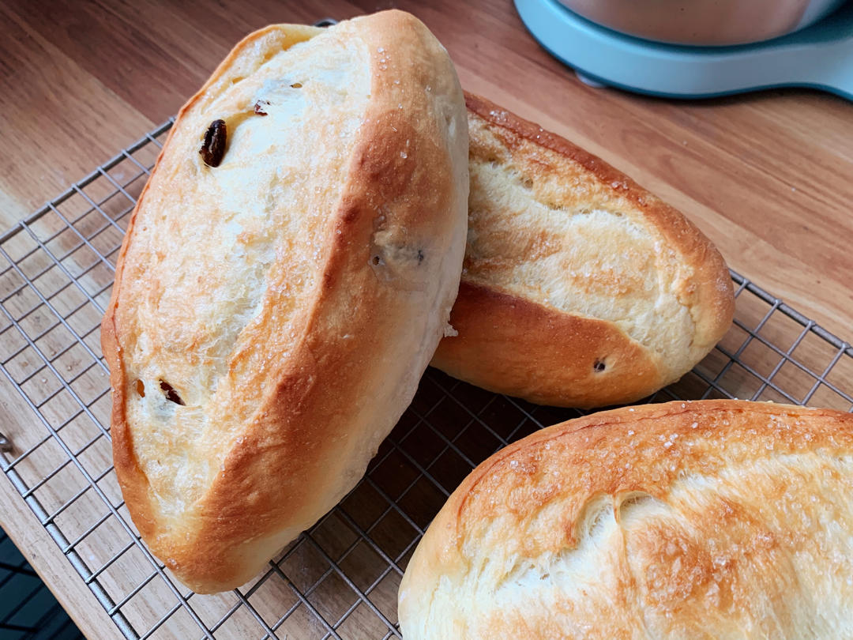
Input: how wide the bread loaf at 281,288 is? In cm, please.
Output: roughly 10.1 cm
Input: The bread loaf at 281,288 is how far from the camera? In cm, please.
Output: 27.3 cm from the camera.
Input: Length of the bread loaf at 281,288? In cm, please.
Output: It comes to about 18.5 cm.
